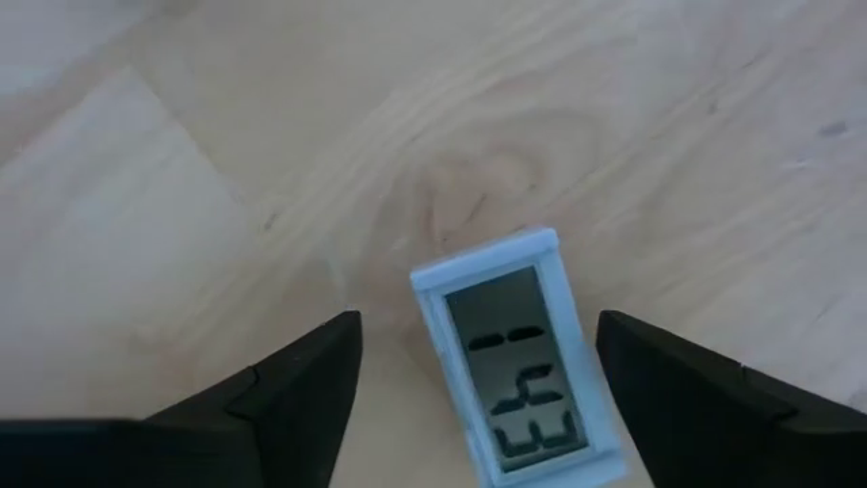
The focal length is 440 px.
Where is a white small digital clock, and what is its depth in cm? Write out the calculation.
Pixel: (492, 292)
Edge pixels: (452, 394), (591, 348)
Size in pixels = sqrt((591 - 452)^2 + (394 - 348)^2) = 146 px
Physical size ≈ 3.6 cm
Depth = focal length * physical size / size in pixels = 440 * 3.6 / 146 = 10.8 cm
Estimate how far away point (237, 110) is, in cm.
11.0
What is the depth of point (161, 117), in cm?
11.1
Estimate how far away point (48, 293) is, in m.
0.117
